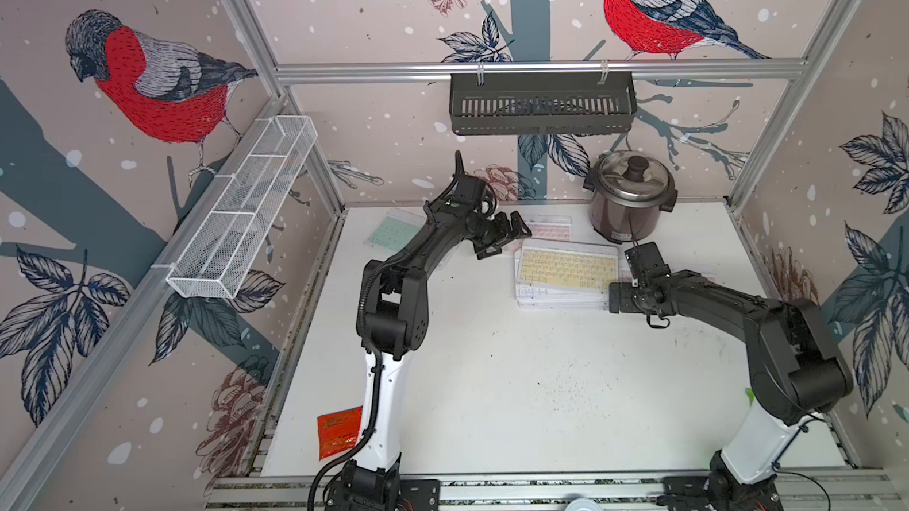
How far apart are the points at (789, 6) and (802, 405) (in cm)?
80.2
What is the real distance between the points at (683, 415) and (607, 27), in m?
0.831
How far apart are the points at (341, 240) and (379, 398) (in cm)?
64.6
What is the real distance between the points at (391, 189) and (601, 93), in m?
0.658
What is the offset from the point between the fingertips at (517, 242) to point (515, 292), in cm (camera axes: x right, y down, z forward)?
-0.7, 12.2, -1.2
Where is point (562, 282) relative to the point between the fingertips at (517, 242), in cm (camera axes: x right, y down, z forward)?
10.7, 9.8, -0.5
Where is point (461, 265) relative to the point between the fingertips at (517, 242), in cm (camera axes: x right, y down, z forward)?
-14.8, 6.3, 8.7
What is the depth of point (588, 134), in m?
1.117
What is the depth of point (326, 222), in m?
1.251
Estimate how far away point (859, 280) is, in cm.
80.1
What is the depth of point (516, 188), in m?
1.248
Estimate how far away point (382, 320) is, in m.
0.612
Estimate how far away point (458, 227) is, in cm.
76.2
